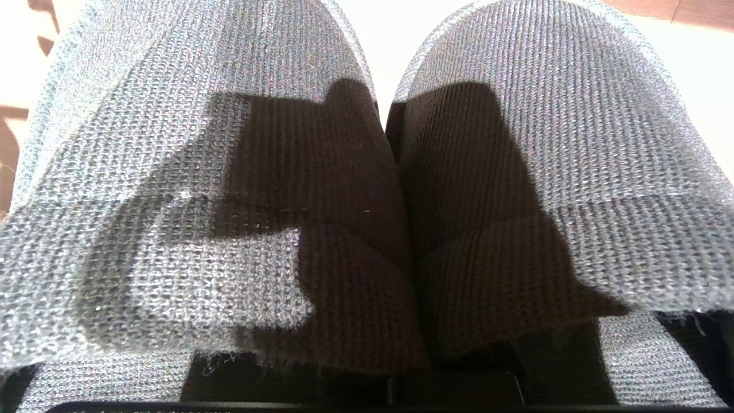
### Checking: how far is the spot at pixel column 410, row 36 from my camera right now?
0.363 m

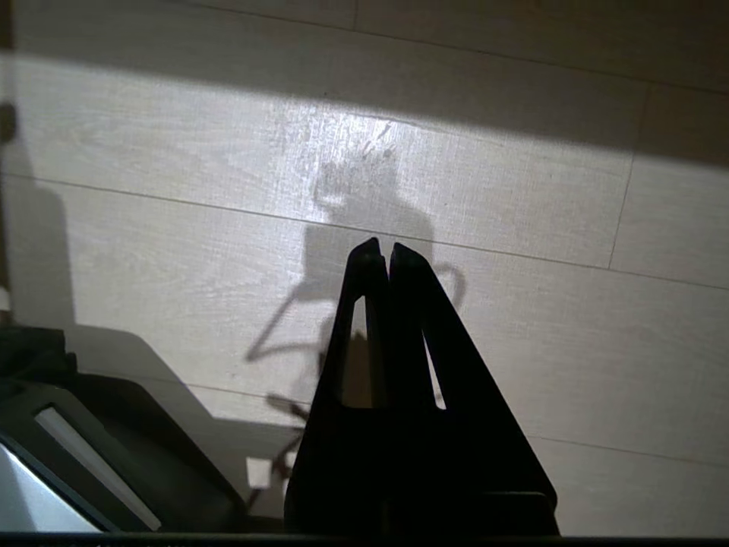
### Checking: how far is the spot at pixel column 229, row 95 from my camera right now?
0.487 m

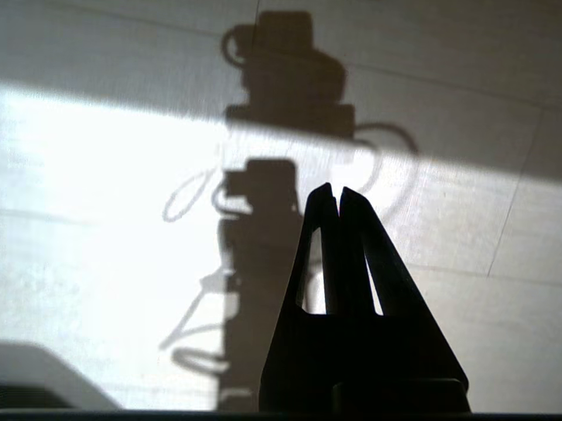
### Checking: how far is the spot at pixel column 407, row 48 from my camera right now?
0.350 m

